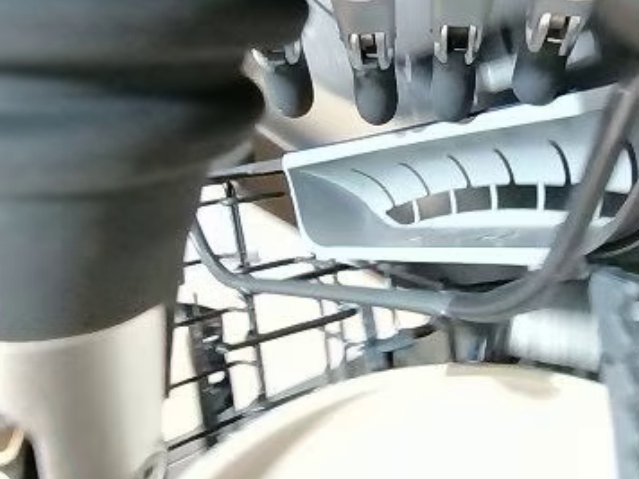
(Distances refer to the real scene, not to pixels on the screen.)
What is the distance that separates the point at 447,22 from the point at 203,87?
0.10 metres

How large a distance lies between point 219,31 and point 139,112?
1.1 centimetres

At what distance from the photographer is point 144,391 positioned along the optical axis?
7.7 cm

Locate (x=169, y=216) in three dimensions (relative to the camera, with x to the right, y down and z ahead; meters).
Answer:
(-0.017, -0.003, 0.068)

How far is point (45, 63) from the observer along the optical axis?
5.5 cm

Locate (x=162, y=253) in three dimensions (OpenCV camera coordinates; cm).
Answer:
(-1.9, 0.2, 7.1)

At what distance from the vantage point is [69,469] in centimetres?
7.6

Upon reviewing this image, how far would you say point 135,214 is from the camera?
0.06m

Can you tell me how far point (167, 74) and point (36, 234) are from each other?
0.82 inches

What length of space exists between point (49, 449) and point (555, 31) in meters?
0.13

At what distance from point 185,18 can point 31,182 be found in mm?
22

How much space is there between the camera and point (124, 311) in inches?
2.72

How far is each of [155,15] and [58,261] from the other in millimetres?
27

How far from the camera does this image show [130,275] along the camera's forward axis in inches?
2.64

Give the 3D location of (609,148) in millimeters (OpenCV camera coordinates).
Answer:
(64, -20, 121)

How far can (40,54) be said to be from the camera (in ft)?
0.18

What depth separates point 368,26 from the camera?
146 mm

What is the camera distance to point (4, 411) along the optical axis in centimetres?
7.0
